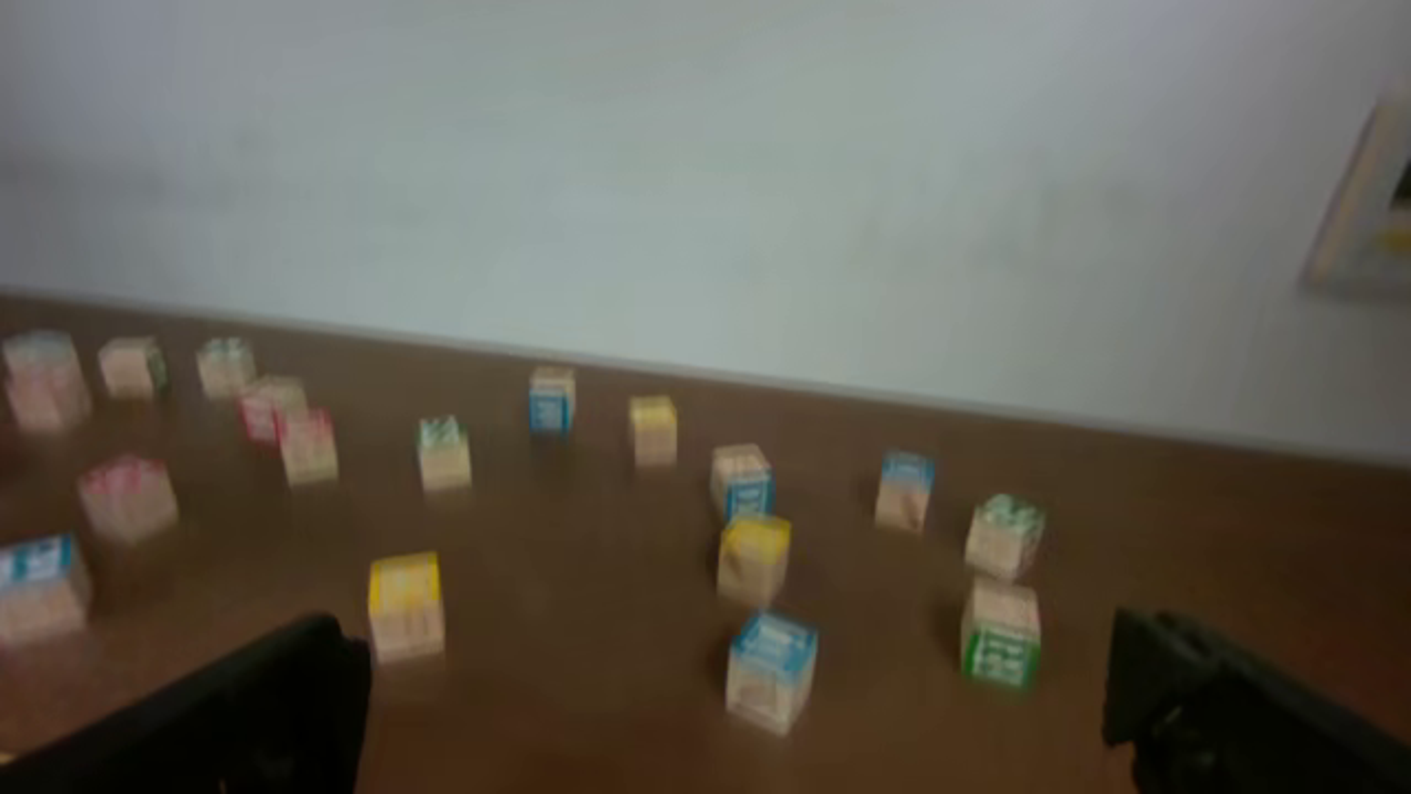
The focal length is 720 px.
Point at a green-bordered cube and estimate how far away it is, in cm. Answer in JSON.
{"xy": [1002, 607], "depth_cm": 34.9}
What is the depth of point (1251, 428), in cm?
58.5
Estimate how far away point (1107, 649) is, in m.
0.085
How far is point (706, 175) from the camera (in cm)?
57.9
